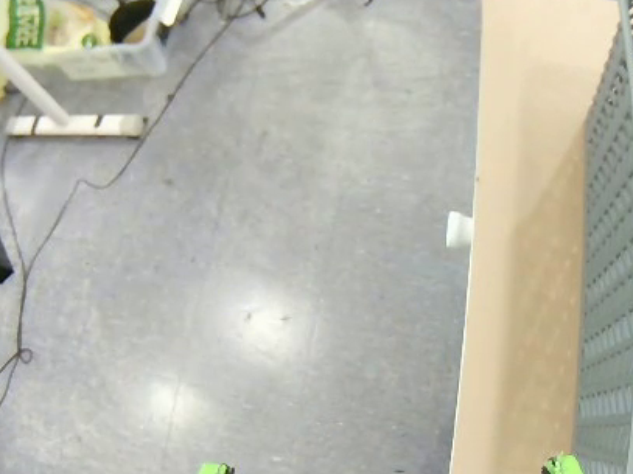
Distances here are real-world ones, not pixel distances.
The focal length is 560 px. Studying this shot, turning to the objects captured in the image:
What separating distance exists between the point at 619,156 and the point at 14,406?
1.51 m

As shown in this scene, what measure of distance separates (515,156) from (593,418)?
187 mm

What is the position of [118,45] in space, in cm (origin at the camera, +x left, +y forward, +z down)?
(54.7, 144.0, -53.0)

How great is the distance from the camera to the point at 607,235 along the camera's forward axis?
0.28 metres

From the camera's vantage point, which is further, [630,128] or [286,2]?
[286,2]

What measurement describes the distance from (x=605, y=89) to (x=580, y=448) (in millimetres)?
212

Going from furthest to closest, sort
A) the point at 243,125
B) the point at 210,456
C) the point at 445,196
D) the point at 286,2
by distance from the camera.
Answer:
the point at 286,2
the point at 243,125
the point at 445,196
the point at 210,456

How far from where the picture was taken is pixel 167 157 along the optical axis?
4.796ft

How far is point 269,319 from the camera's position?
126.3 cm

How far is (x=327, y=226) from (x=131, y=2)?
0.98m

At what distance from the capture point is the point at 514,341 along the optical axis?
1.084 ft

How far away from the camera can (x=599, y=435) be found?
0.799ft

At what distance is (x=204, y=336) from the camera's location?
4.194 ft

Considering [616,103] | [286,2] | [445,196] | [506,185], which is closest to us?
[616,103]

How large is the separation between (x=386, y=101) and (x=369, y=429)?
79.3cm

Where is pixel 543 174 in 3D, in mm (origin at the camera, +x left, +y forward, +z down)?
(-153, 361, -44)

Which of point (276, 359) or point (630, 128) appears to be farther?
point (276, 359)

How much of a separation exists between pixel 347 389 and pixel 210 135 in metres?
0.74

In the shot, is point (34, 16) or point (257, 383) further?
point (34, 16)

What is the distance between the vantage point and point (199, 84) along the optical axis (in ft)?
5.00

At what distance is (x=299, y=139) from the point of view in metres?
1.40

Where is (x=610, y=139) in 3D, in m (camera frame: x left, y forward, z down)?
(-0.163, 0.285, -0.058)

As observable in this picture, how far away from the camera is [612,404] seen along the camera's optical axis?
0.747 ft
